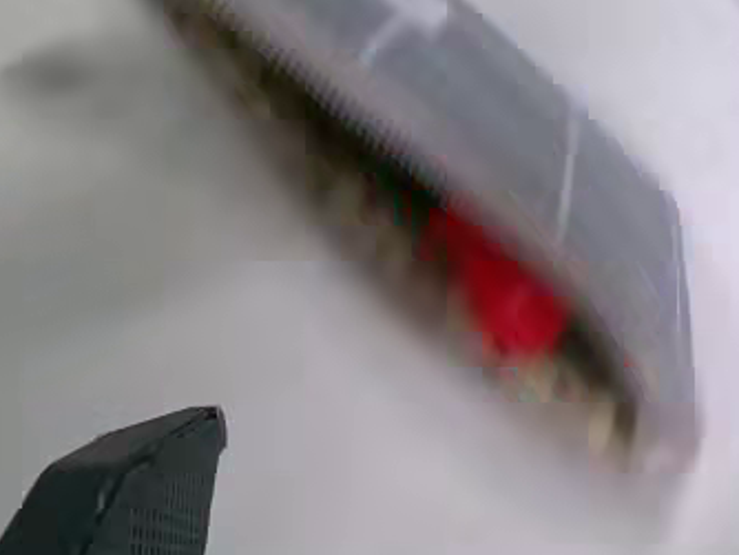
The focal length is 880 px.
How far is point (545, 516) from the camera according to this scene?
0.20 metres

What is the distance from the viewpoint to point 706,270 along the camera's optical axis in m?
0.25

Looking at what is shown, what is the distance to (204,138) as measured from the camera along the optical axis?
212 mm

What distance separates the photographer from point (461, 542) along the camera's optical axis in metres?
0.19

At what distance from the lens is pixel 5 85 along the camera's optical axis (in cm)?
20.1

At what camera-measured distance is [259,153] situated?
0.21 metres

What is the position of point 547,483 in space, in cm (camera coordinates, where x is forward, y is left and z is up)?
(20.0, -4.2, -4.8)

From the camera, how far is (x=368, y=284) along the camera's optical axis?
20.9 cm

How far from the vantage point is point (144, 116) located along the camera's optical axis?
21.0 centimetres

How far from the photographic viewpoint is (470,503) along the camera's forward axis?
19.3 centimetres
